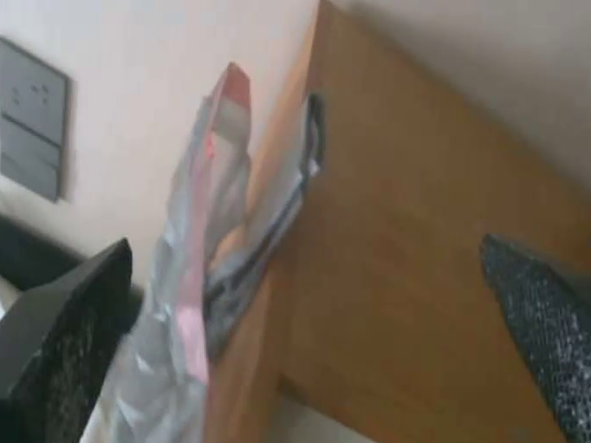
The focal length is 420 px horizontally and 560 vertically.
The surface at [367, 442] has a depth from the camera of 21.2 centimetres.
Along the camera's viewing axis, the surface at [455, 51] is 45.1 centimetres out.
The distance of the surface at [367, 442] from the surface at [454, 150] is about 25.2 centimetres.
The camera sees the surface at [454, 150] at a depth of 39.6 centimetres.
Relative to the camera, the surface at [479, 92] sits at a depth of 46.9 centimetres.
